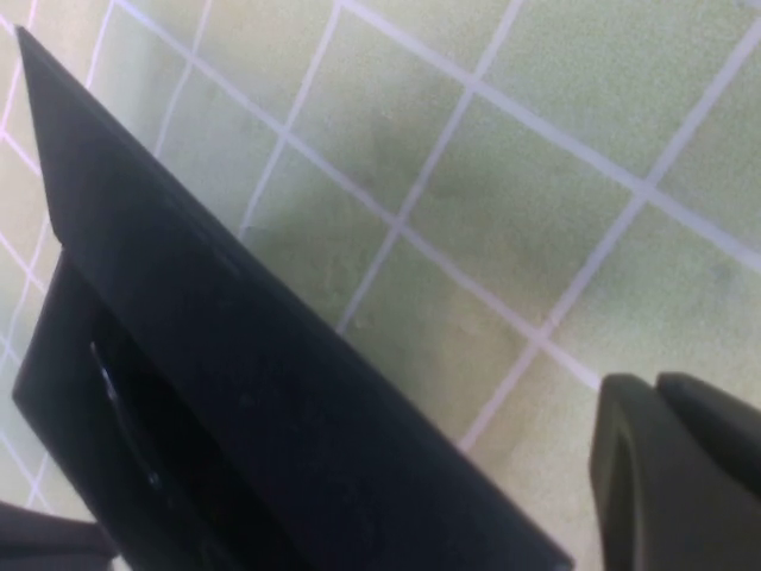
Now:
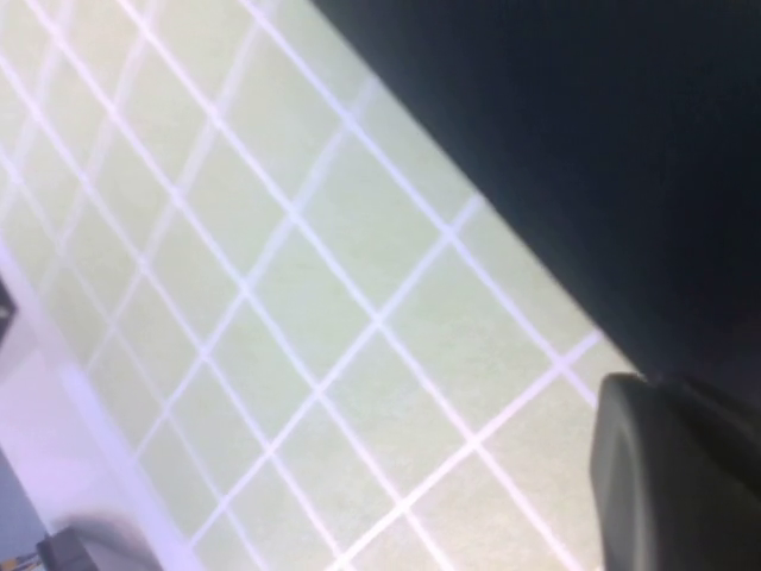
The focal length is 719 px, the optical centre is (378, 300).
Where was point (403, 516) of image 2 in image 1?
out of view
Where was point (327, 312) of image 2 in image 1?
out of view
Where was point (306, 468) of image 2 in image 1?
out of view
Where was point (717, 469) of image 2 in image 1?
on the gripper
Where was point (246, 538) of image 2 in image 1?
out of view
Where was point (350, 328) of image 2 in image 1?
out of view
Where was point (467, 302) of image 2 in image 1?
out of view
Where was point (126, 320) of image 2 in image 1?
out of view
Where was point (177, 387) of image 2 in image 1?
out of view
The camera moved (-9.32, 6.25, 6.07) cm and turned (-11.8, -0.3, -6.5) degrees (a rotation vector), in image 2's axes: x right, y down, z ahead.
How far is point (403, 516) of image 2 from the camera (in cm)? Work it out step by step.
Match in image 1: out of view, so can't triangulate
Depth by eye ~ 24.4 cm
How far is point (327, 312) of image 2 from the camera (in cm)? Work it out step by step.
Match in image 1: out of view, so can't triangulate
Depth by eye ~ 24.7 cm
